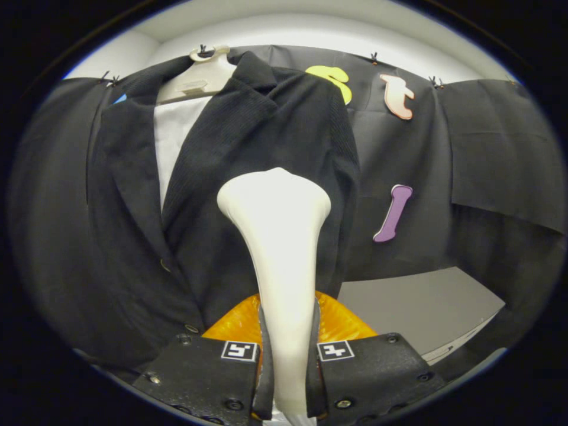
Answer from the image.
(1) How far into the scene is the dark pinstriped jacket @ (x=232, y=142), counting from the camera?
a: 0.17 m b: 0.34 m
Solution: a
(2) How far from the camera would you say the white garment steamer @ (x=281, y=254) is?
a: 0.12 m b: 0.06 m
Solution: a
(3) Distance of point (x=389, y=325) from the lens?
a: 0.27 m b: 0.40 m
Solution: a
